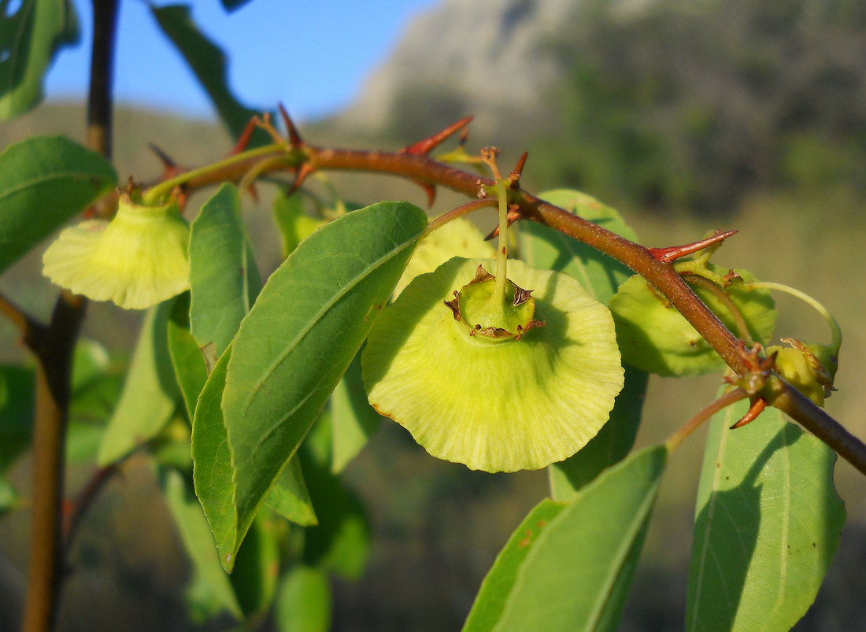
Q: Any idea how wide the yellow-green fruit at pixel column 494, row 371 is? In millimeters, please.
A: 24 mm
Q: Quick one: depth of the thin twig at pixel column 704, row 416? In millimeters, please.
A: 81 mm
